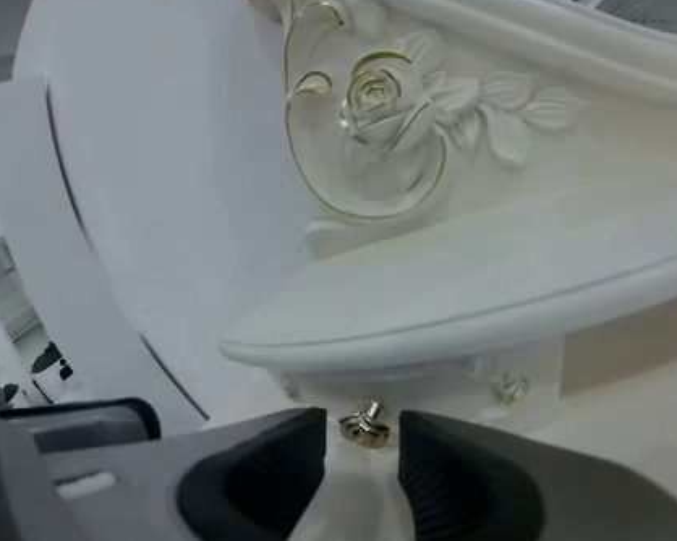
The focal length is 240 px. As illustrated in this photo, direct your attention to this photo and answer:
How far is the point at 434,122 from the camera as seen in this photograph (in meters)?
0.144

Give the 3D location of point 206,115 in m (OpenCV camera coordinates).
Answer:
(-0.167, -0.195, 0.266)

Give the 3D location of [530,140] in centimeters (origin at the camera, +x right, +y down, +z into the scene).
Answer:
(12.5, -9.0, 12.6)

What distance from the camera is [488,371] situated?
3.23 inches

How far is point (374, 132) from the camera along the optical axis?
0.496 ft

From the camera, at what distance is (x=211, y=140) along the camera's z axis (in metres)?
0.277

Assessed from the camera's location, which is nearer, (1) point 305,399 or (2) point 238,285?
(1) point 305,399

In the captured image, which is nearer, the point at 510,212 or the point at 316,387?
the point at 316,387

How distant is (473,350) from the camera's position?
0.061m

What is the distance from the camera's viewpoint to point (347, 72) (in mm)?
158

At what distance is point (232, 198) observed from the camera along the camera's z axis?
0.298m

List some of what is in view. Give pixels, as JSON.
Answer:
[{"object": "mirror shelf", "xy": [570, 276]}, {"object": "brass knob", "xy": [363, 428]}]

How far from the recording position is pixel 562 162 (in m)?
0.121

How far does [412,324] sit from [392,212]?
5.17 inches

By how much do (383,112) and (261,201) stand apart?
184 millimetres

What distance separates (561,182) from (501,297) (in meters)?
0.143

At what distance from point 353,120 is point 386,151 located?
31 millimetres

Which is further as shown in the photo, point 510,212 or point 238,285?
point 238,285
